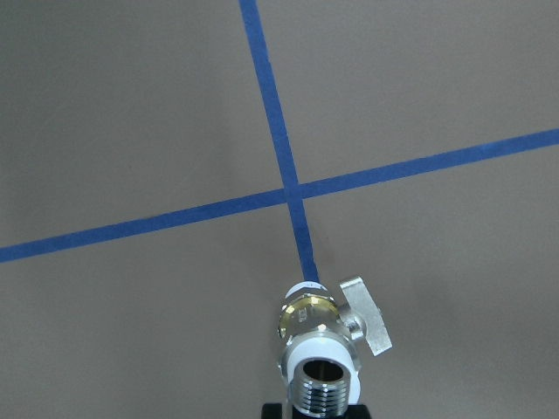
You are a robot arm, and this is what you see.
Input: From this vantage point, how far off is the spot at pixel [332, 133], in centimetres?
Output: 25.2 centimetres.
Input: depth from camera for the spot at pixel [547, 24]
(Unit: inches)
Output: 9.4 inches.
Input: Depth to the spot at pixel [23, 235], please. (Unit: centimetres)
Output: 26.8 centimetres.
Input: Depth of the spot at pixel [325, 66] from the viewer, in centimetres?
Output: 24.5 centimetres.
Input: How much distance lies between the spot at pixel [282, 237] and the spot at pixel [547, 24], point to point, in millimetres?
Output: 205 millimetres.
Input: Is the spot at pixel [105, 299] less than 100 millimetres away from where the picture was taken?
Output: No.
